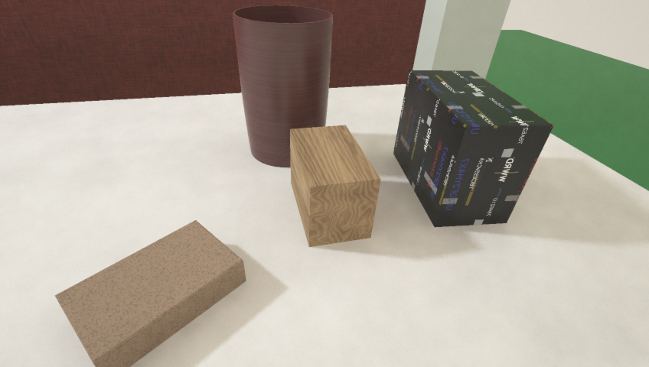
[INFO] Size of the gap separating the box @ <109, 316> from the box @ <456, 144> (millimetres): 147 mm
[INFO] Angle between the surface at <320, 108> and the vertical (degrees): 2 degrees
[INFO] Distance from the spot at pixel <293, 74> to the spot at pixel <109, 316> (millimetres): 202 mm
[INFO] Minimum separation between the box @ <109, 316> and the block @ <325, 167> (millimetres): 50 mm
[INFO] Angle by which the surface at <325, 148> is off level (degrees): 0 degrees
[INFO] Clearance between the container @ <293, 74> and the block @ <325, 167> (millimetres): 23 mm
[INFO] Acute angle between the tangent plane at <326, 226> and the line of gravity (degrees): 0 degrees
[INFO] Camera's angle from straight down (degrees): 54 degrees
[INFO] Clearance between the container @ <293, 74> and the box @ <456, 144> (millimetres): 70 mm
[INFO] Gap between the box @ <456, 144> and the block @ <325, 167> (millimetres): 53 mm
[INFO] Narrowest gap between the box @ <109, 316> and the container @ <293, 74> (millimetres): 107 mm
